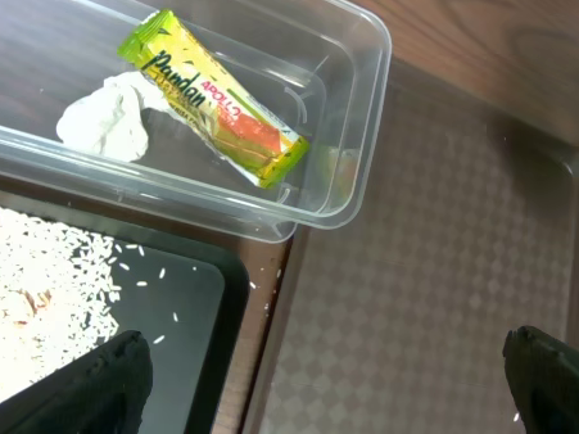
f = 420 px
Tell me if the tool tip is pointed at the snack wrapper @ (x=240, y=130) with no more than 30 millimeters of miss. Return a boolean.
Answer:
False
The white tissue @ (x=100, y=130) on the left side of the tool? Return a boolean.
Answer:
True
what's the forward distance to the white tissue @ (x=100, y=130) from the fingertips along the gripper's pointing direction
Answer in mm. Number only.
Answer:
170
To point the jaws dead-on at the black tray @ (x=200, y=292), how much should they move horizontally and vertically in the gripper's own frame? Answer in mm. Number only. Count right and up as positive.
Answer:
(-86, -109)
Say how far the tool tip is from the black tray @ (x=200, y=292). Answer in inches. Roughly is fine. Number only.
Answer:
8
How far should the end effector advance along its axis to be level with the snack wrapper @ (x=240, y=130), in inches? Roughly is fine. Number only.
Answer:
9
